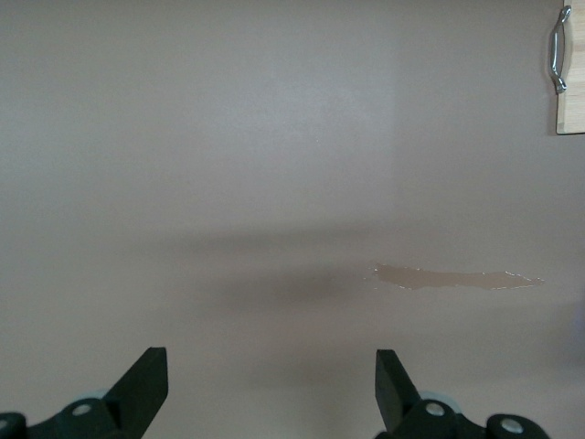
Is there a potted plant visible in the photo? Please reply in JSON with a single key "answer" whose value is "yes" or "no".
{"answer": "no"}
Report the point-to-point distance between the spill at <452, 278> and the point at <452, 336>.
about 0.103 m
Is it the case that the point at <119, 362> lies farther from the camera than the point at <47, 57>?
yep
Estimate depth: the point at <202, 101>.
about 0.526 m
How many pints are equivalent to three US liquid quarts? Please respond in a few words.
Six US liquid pints
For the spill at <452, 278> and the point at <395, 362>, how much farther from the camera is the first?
about 0.442 m
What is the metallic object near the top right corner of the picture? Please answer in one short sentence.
It is a curved metal handle.
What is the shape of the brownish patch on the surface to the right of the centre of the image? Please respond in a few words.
Elongated and irregular
